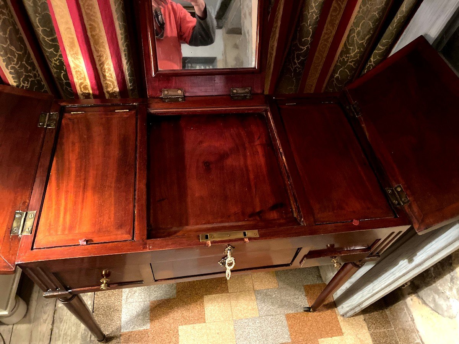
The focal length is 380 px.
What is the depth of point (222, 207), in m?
0.721
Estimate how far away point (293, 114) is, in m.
0.834
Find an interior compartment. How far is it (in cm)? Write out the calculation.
Position in the image: (213, 173)
Edges: (148, 165), (284, 183)
Span in pixels = √((284 − 148)² + (183 − 165)²) = 137 px
True span ≈ 27.3 cm
Depth = focal length × true span / span in pixels = 380 × 27.3 / 137 = 75.7 cm
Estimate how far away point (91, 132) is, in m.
0.758
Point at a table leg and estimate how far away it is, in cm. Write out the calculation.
Position in the image: (334, 284)
Edges: (308, 311), (356, 263)
Span in pixels = √((356 − 308)² + (311 − 263)²) = 68 px
True span ≈ 17.2 cm
Depth = focal length × true span / span in pixels = 380 × 17.2 / 68 = 96.1 cm
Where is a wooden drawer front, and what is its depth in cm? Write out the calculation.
Position in the image: (216, 268)
Edges: (153, 271), (297, 253)
Span in pixels = √((297 − 153)² + (271 − 253)²) = 145 px
True span ≈ 29.8 cm
Depth = focal length × true span / span in pixels = 380 × 29.8 / 145 = 78.1 cm
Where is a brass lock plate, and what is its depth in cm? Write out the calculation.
Position in the image: (228, 235)
Edges: (199, 237), (257, 233)
Span in pixels = √((257 − 199)² + (237 − 233)²) = 58 px
True span ≈ 10.3 cm
Depth = focal length × true span / span in pixels = 380 × 10.3 / 58 = 67.5 cm
